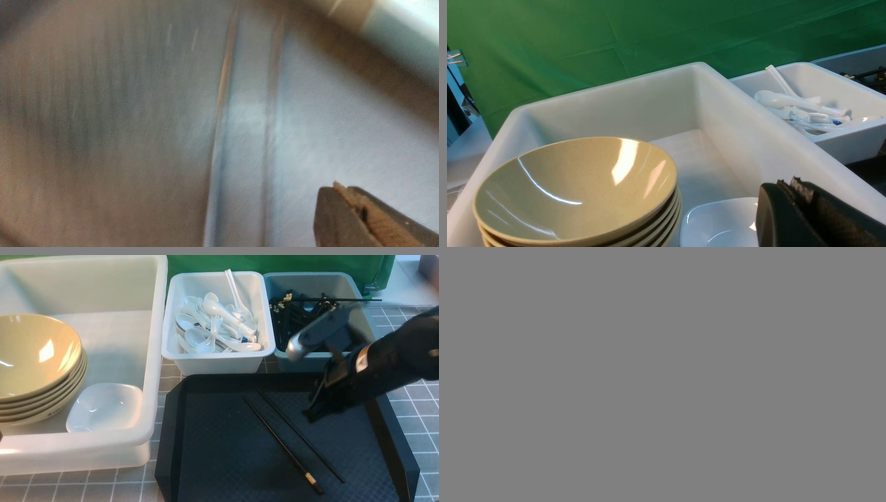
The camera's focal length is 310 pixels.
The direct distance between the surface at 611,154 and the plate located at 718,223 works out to 0.18 meters.
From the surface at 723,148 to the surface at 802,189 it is 0.48 meters.
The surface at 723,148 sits 0.58 meters from the camera.
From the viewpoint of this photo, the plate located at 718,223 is 0.38 meters away.
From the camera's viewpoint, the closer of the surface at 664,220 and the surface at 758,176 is the surface at 664,220.
